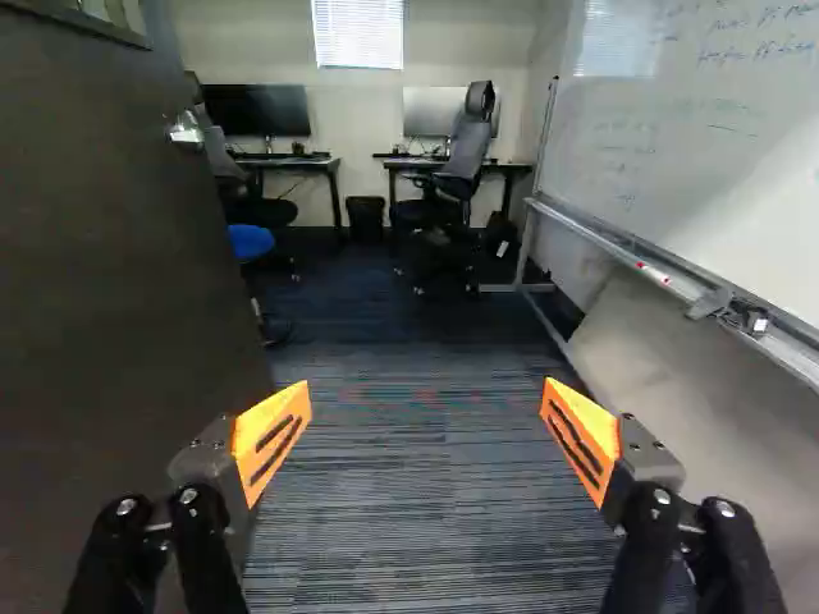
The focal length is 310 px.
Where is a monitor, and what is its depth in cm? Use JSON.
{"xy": [246, 109], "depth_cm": 245.8}
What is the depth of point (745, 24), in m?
0.626
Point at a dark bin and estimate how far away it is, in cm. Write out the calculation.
Pixel: (365, 210)
Opposite edges: (349, 220), (381, 220)
Span in pixels = 381 − 349 = 32 px
True span ≈ 30.5 cm
Distance = focal length × true span / span in pixels = 310 × 30.5 / 32 = 295.5 cm
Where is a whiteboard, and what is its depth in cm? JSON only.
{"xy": [683, 131], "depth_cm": 81.2}
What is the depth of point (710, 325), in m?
0.890
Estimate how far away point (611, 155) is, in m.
1.119
